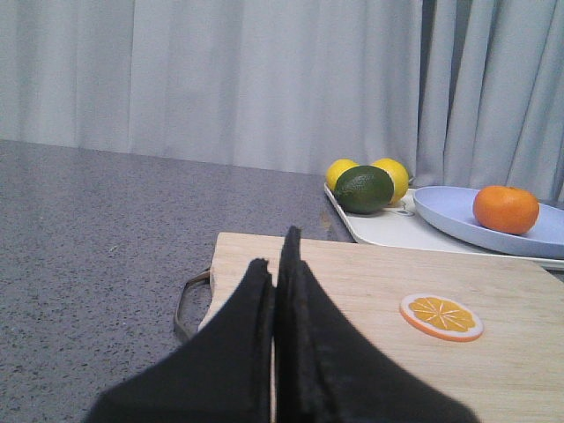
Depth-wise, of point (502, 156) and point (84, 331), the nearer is point (84, 331).
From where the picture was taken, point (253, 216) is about fifty-three centimetres away.
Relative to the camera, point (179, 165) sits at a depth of seventy-four centimetres.
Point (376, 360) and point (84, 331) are twenty-six centimetres apart.
